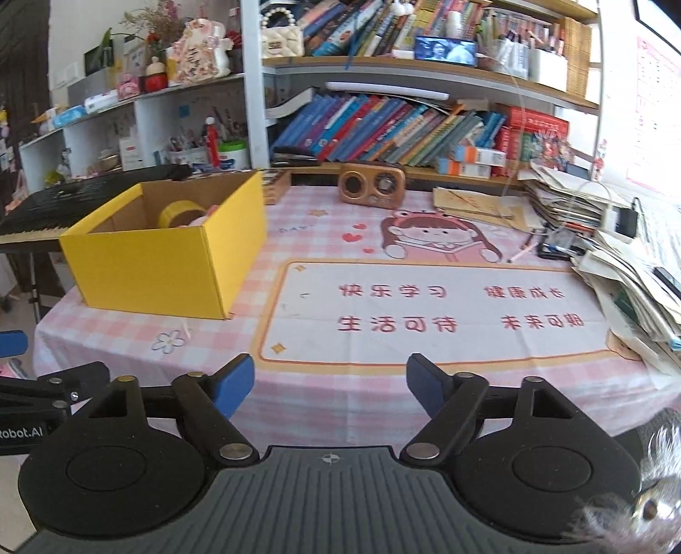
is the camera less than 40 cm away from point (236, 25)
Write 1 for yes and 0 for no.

0

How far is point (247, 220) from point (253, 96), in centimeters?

43.6 cm.

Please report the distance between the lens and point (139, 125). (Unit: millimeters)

751 mm.

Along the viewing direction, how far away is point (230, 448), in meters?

0.056 m.

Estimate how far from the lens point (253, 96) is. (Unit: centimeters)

64.6 cm.

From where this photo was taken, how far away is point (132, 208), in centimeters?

45.5 cm.

